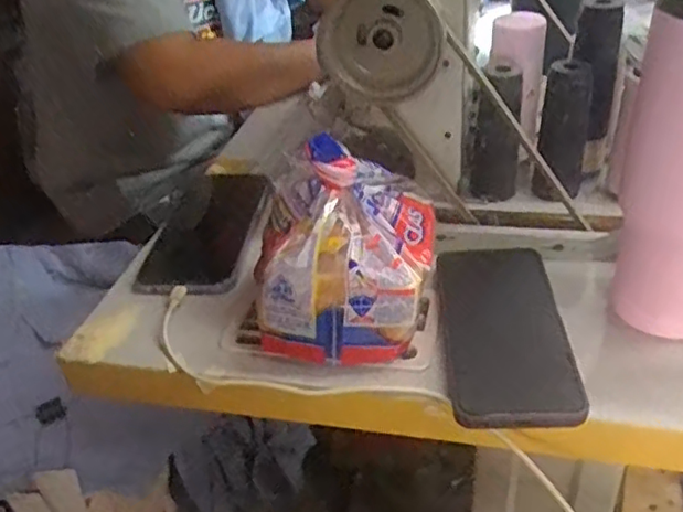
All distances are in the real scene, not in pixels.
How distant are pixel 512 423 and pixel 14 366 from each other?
0.587m

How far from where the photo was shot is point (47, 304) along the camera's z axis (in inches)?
34.44

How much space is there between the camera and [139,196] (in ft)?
3.041

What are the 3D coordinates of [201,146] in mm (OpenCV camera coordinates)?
(-189, -148, 929)

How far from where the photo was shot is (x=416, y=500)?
1146 millimetres

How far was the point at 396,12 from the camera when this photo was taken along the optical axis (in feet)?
1.661

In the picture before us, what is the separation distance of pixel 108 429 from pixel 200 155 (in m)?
0.383

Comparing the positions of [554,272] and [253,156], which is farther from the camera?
[253,156]

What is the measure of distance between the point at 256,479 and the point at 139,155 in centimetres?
49.4

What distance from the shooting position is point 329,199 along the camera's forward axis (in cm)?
44.3

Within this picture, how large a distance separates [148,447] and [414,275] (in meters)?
0.490

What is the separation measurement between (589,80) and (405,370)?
0.939 ft

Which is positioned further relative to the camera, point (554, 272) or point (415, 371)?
point (554, 272)

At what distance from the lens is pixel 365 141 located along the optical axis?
58.3 centimetres

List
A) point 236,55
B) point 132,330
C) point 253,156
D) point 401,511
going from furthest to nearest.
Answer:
point 401,511
point 236,55
point 253,156
point 132,330

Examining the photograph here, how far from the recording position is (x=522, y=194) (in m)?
0.611

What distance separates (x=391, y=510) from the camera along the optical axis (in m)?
1.143

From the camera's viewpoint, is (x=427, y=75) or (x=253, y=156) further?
(x=253, y=156)

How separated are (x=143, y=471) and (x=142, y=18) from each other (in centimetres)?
51.8

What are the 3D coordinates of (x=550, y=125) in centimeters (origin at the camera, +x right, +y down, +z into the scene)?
(17.3, -10.8, 57.0)

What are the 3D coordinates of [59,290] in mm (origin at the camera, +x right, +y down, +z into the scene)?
(-362, 45, 883)

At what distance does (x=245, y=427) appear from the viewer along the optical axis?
0.940 metres

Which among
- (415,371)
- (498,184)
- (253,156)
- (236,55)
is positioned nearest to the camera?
(415,371)
